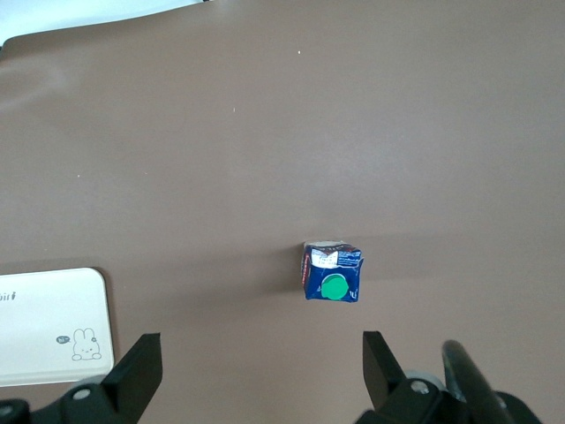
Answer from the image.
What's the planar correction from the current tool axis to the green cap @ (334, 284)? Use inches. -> 3.0 in right, then 2.4 in down
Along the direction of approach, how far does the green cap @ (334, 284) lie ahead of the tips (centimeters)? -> Around 25.9 cm
